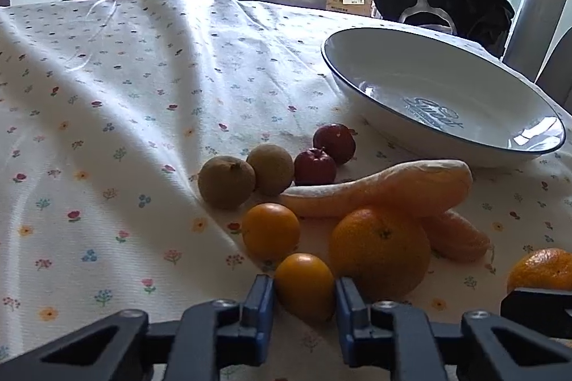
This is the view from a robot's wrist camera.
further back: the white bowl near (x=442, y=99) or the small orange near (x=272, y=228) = The white bowl.
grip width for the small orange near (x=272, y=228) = 2.6 centimeters.
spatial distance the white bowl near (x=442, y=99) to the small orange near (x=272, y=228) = 24.6 centimeters.
